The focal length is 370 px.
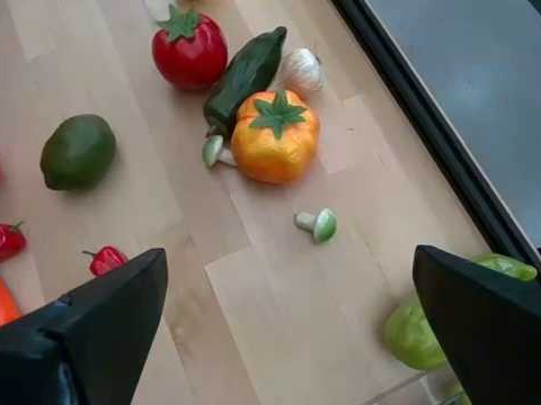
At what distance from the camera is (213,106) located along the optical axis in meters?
0.34

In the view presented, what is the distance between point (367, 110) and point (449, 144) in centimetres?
8.4

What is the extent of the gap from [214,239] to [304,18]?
265mm

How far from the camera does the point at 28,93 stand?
0.38 meters

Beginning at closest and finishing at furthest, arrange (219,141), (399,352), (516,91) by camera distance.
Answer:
(399,352) → (219,141) → (516,91)

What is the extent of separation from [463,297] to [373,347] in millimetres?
253

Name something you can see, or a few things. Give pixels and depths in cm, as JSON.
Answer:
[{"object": "orange pepper", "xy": [276, 135], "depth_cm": 29.9}]

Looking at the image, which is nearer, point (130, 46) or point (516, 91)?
point (130, 46)

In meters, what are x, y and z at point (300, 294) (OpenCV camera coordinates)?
(0.026, 0.081, 0.326)

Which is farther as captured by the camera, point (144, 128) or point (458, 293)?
point (144, 128)

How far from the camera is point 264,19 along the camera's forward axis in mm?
408

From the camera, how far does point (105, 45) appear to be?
1.294ft

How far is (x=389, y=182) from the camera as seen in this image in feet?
1.17

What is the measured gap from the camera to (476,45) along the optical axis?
1.44 m

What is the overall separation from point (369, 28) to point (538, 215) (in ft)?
3.92

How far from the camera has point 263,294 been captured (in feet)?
1.07

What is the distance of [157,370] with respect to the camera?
305 millimetres

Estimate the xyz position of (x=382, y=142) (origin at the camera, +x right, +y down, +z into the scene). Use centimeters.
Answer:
(11.1, -6.0, 36.8)
